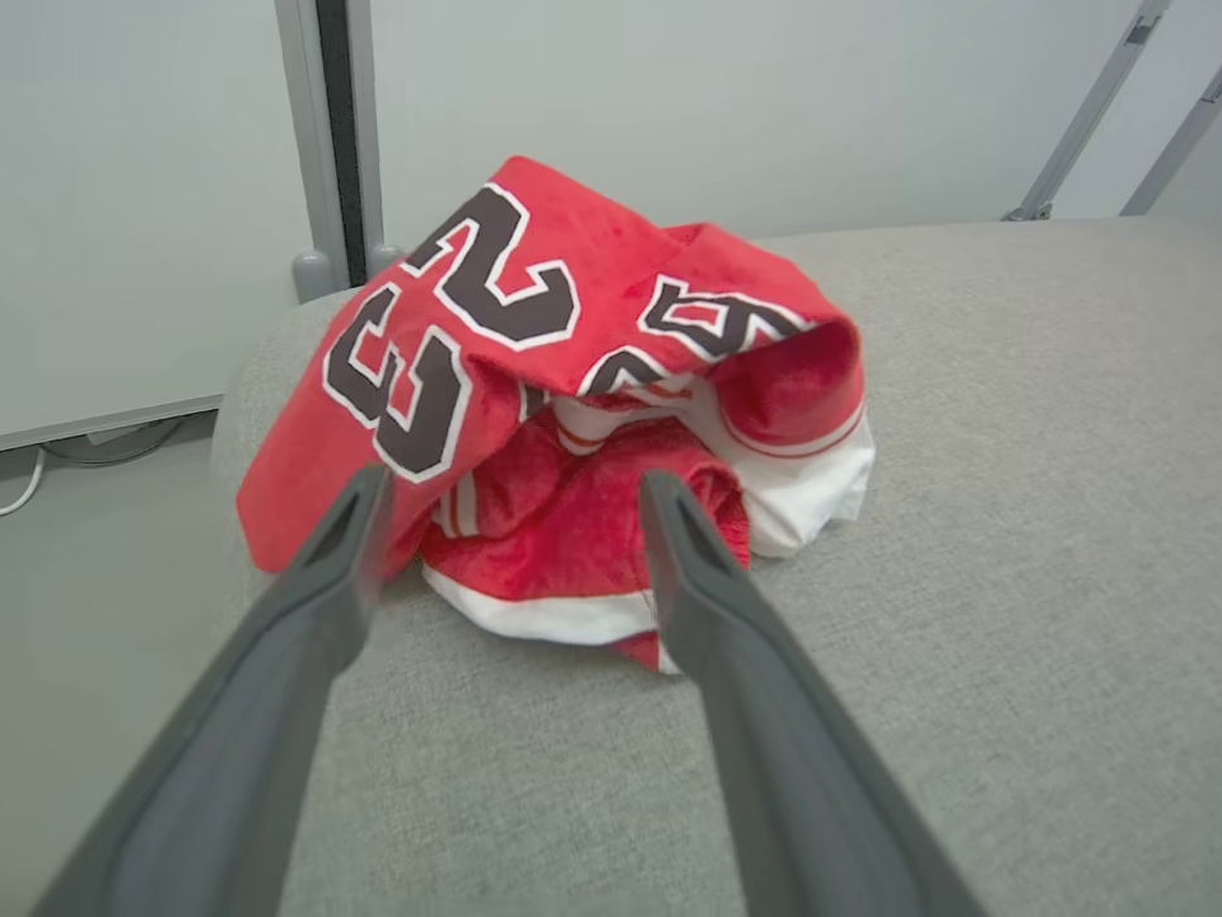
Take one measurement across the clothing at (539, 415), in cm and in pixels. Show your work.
True size ~ 18.0 cm
Edge pixels: (325, 338), (828, 519)
Size in pixels = sqrt((828 - 325)**2 + (519 - 338)**2) = 535 px
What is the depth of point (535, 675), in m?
0.21
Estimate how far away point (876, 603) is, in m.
0.23
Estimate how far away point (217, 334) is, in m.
0.66
